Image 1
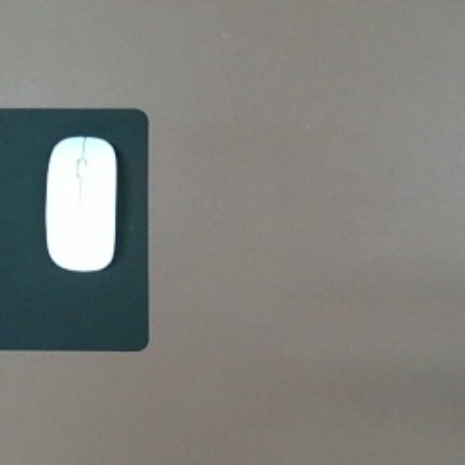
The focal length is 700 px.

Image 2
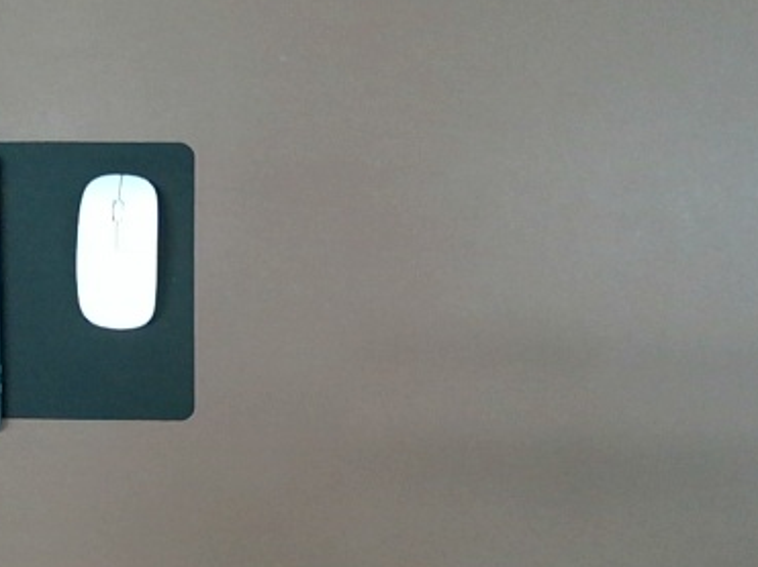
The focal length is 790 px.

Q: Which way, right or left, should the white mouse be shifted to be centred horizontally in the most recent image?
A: right
